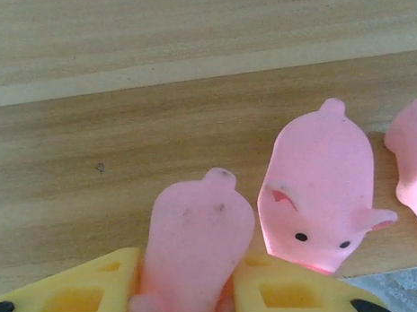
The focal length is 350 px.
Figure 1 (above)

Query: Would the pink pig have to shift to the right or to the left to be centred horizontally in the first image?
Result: Left
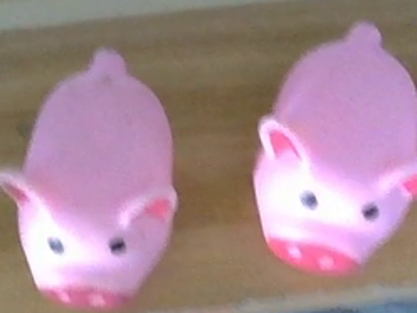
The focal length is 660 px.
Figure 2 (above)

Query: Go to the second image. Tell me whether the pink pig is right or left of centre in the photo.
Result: Left
